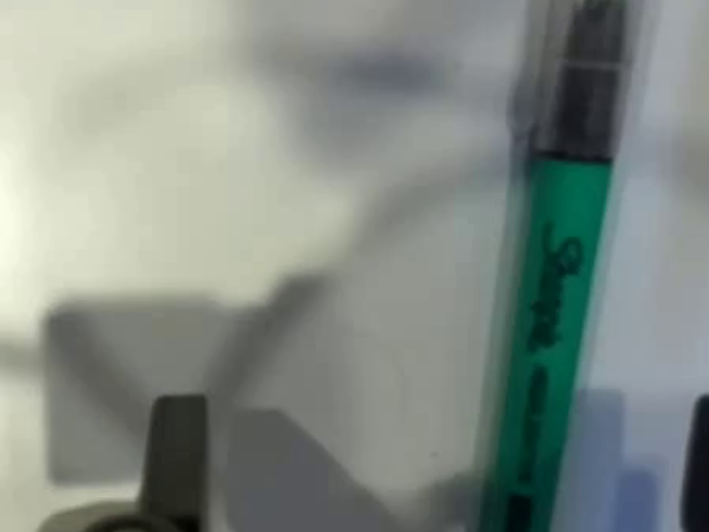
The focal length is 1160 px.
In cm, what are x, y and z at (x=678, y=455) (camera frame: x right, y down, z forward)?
(5.2, 3.1, 19.3)

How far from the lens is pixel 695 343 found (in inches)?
7.43

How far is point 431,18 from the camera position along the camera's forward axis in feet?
0.558

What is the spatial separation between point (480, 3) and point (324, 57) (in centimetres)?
2.4

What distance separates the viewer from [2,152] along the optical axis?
16.4cm

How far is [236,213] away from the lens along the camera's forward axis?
0.562ft

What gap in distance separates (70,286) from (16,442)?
26mm

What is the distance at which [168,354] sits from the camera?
0.174m

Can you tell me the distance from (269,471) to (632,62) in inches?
3.20

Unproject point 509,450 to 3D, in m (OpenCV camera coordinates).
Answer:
(0.023, 0.029, 0.181)

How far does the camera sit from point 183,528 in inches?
4.91

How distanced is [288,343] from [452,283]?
0.027 meters

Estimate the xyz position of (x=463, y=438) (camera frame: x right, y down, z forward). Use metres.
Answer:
(0.017, 0.027, 0.185)

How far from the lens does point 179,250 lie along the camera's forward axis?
0.561 feet

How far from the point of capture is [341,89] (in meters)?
0.170

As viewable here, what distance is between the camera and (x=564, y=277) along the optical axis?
0.174m
